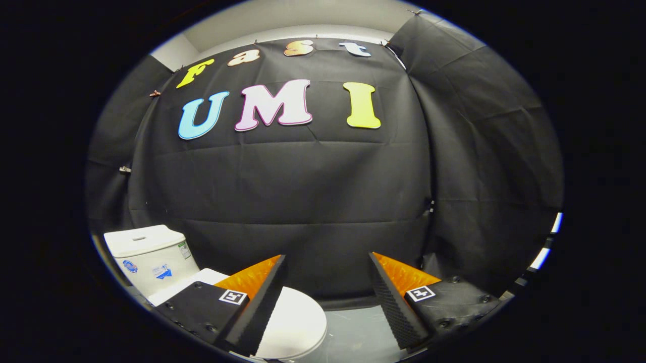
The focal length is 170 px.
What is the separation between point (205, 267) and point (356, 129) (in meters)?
1.101

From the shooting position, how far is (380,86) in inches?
27.68

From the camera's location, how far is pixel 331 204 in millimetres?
675

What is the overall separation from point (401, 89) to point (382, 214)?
788mm

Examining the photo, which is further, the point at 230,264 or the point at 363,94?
the point at 363,94

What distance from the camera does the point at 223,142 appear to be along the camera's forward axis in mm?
636

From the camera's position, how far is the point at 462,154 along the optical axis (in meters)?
0.523

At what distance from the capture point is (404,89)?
701 millimetres

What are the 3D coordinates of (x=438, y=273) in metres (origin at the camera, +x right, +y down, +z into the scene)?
(0.567, 0.499, 0.587)

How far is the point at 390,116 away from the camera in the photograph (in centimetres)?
70.7

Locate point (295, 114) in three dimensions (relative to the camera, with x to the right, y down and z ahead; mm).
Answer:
(-144, -384, 670)

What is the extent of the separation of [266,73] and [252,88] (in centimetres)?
14.1

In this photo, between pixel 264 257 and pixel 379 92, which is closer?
pixel 264 257

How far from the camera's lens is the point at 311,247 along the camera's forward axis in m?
0.661

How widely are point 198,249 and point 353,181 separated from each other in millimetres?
860

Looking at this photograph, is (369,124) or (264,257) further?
(369,124)

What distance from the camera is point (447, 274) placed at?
0.531 meters
